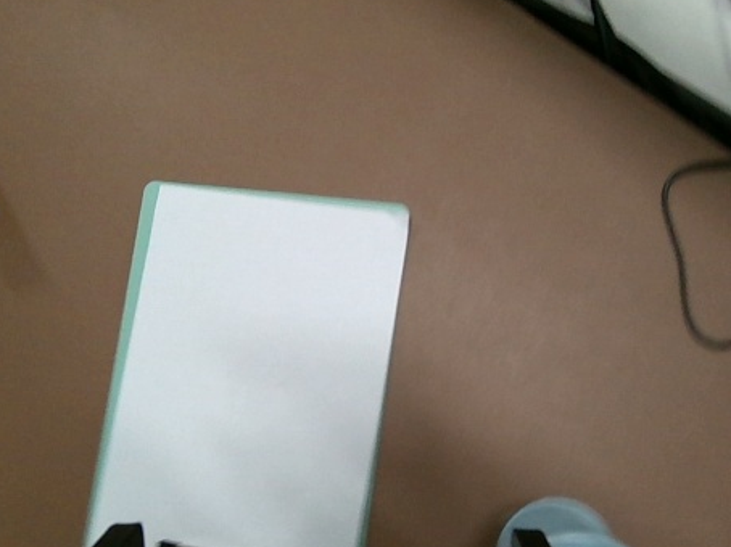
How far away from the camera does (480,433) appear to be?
1.466ft

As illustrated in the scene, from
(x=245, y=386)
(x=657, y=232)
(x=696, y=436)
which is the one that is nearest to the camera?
(x=696, y=436)

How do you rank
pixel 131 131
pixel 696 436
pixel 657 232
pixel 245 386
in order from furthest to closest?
pixel 131 131 > pixel 245 386 > pixel 657 232 > pixel 696 436

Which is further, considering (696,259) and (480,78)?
(480,78)

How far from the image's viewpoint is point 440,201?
48.0 cm

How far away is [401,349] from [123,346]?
8.96 inches

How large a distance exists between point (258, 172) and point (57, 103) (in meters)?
0.199

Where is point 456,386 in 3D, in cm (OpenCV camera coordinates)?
(6.7, 8.4, 45.5)

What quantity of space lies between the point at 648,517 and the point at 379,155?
330mm

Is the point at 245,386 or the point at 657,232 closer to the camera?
the point at 657,232

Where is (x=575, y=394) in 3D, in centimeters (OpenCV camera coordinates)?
(15.1, 8.7, 44.0)

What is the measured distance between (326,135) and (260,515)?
0.985 feet

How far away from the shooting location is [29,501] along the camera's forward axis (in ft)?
1.635

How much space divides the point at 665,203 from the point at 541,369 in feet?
0.492

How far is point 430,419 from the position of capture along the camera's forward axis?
0.455 metres

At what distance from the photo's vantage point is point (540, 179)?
1.542 feet

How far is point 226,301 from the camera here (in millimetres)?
496

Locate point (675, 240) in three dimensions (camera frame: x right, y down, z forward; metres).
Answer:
(0.223, -0.023, 0.445)

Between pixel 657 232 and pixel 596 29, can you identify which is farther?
pixel 596 29

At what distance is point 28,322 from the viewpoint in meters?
0.525

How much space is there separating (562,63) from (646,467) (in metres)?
0.304

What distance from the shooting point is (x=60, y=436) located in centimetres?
50.3

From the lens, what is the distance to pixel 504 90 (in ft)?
1.594
